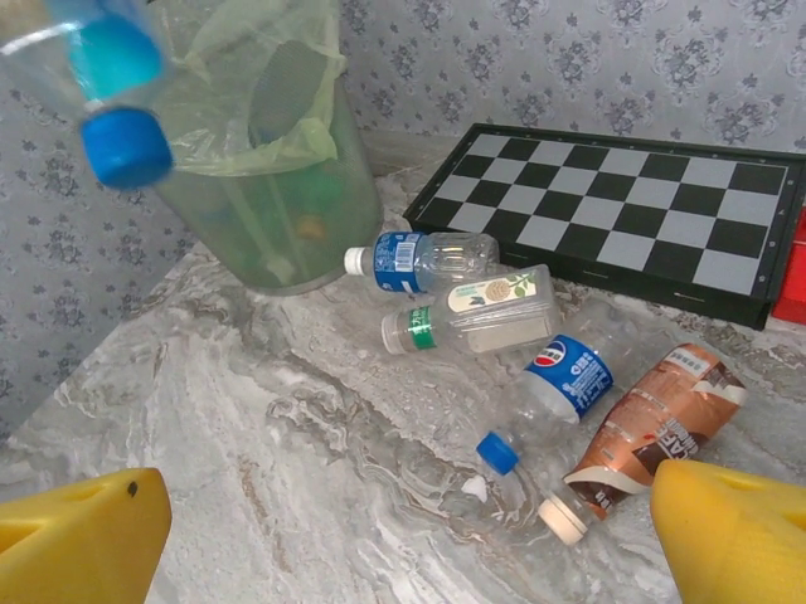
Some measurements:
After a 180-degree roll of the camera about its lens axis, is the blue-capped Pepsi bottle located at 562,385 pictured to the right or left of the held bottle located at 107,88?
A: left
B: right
A
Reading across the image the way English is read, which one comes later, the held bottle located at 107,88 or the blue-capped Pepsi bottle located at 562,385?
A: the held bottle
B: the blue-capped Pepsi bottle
B
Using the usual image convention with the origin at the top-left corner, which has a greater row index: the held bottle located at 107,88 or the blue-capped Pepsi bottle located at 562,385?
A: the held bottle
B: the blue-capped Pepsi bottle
B
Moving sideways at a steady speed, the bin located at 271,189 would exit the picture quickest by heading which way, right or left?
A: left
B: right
A
